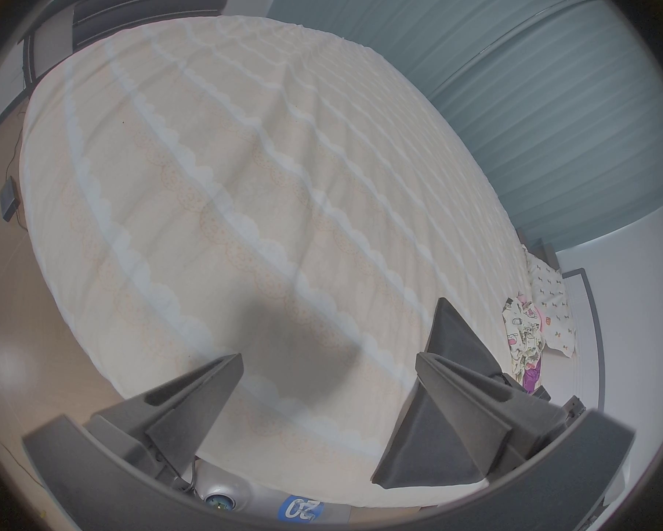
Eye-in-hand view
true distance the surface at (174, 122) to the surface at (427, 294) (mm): 330
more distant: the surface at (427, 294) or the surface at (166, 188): surface at (427, 294)
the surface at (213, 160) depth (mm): 129
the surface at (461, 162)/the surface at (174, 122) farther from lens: surface at (461, 162)
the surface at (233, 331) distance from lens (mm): 110
